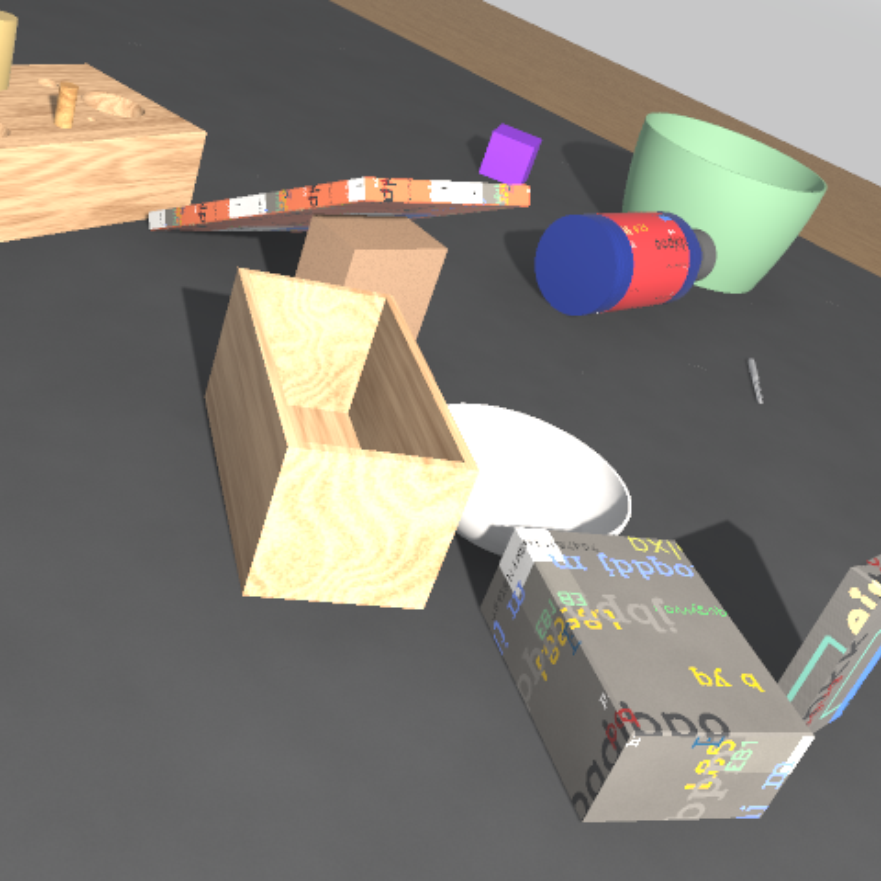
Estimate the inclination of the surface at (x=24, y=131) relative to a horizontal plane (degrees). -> 0°
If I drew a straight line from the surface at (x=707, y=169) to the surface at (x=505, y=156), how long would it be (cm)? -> 14.3cm
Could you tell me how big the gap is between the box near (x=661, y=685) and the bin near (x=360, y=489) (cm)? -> 1.9cm
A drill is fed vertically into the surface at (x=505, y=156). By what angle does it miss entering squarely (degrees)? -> 90°
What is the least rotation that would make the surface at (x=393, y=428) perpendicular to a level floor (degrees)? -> 0°
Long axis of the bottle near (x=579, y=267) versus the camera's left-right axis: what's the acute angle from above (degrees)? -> 44°
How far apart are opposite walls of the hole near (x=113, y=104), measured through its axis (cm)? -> 2.9cm
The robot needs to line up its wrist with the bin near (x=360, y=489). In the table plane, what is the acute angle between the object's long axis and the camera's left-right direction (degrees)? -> 74°
